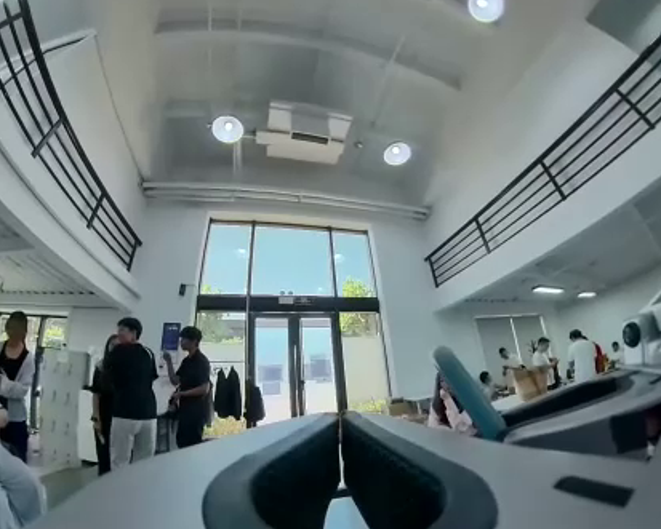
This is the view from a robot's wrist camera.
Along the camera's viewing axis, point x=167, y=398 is 2.8 metres out.
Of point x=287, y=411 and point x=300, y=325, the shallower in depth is point x=287, y=411.
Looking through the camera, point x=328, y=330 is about 4.2 metres away.
